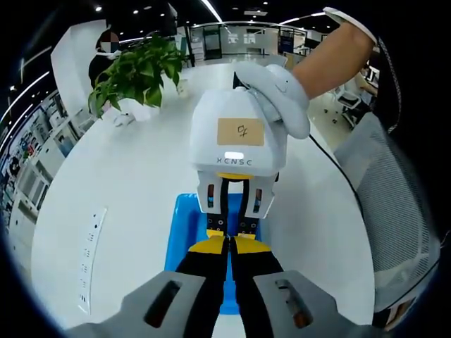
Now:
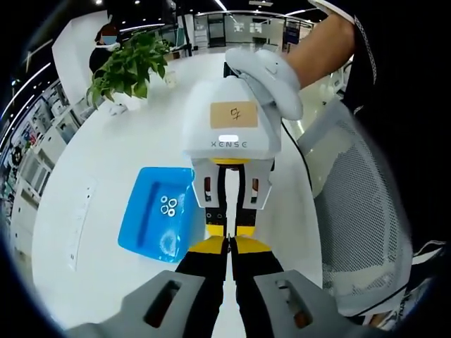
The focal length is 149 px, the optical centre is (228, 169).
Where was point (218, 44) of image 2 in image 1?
[213, 56]
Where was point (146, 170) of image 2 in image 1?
[184, 193]
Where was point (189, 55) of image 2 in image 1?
[192, 65]
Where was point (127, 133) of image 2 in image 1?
[138, 146]
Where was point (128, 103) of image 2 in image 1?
[136, 113]
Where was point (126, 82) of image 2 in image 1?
[137, 87]
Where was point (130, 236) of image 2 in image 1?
hidden
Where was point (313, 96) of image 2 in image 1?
[312, 105]
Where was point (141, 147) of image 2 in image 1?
[162, 163]
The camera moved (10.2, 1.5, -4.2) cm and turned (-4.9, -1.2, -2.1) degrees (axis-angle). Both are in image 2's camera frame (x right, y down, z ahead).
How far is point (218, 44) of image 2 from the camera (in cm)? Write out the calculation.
Match in image 1: (213, 56)
Lens distortion: too large to triangulate
Estimated depth ≈ 410.7 cm
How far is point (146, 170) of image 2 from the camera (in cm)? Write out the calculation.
Match in image 1: (184, 193)
Lens distortion: too large to triangulate
Estimated depth ≈ 27.1 cm
